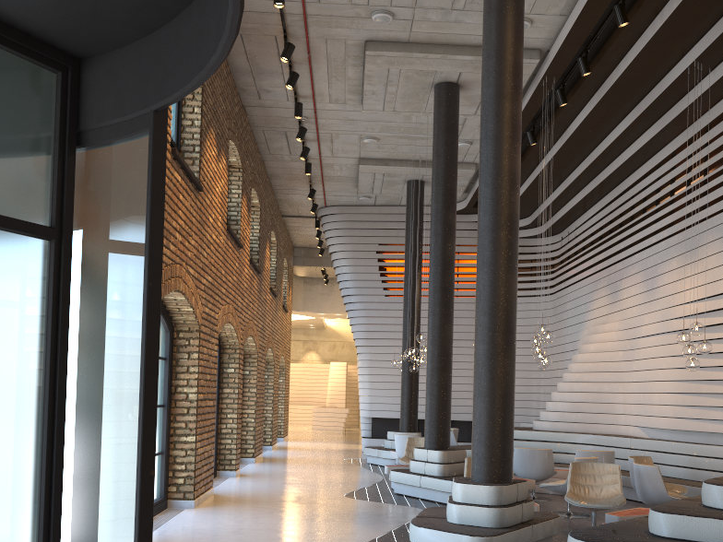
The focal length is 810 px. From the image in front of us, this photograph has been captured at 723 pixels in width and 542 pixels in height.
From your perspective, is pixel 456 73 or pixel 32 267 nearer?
pixel 32 267

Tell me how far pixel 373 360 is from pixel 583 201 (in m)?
6.81

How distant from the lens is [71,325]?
3.22m

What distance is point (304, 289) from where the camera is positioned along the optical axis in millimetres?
32974

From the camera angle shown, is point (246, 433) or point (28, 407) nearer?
point (28, 407)

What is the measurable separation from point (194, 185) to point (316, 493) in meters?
4.77

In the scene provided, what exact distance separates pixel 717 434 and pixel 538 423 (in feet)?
13.4

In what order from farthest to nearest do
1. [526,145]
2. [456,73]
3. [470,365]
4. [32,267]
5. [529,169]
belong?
[470,365], [529,169], [526,145], [456,73], [32,267]

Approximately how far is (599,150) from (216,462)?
27.1 feet

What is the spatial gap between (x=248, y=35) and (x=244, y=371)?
7.49 metres

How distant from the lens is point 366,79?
39.9ft

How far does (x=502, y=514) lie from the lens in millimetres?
6692

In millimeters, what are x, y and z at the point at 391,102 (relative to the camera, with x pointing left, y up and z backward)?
(-472, 2583, -13043)

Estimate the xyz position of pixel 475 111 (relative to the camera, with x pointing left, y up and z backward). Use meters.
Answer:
(-1.81, 2.51, -13.25)

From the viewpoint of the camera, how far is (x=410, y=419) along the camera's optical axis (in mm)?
16655

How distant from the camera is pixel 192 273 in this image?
9582 mm

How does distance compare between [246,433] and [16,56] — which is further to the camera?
[246,433]

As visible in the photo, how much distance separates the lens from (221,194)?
1175 centimetres

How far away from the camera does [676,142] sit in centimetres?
1219

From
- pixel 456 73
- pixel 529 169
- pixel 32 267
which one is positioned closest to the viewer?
pixel 32 267

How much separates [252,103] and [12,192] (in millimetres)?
10986

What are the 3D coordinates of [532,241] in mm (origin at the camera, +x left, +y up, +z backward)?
(-4169, 697, -19932)

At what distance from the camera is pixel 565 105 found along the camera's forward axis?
12.7 meters
